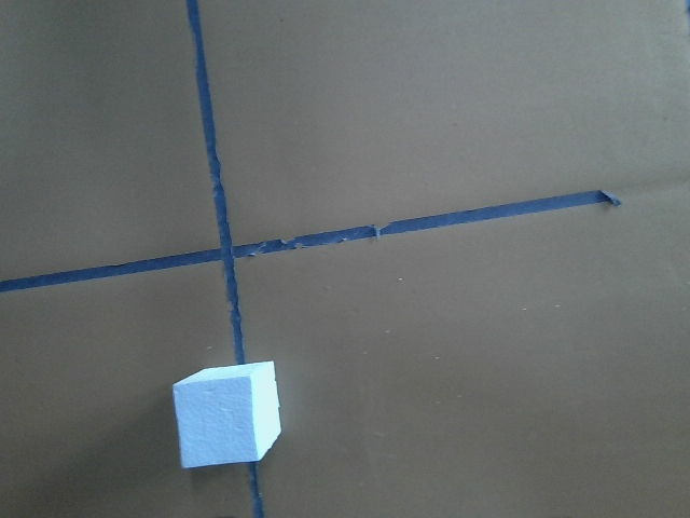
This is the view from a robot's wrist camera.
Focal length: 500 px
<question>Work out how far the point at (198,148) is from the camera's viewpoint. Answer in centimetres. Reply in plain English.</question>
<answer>Roughly 42.2 cm.</answer>
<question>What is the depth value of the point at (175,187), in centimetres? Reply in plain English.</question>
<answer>Around 42.3 cm.</answer>
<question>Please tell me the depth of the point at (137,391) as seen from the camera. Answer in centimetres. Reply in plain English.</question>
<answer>42.5 cm, roughly.</answer>
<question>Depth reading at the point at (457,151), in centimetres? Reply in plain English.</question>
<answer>Roughly 40.3 cm.</answer>
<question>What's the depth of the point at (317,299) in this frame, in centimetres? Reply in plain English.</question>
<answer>The depth is 41.2 cm.</answer>
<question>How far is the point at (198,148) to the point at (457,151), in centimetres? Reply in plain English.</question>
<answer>The distance is about 21.6 cm.</answer>
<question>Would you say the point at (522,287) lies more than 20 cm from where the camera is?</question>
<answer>Yes.</answer>
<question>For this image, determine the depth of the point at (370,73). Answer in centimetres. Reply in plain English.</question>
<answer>40.9 cm, roughly.</answer>
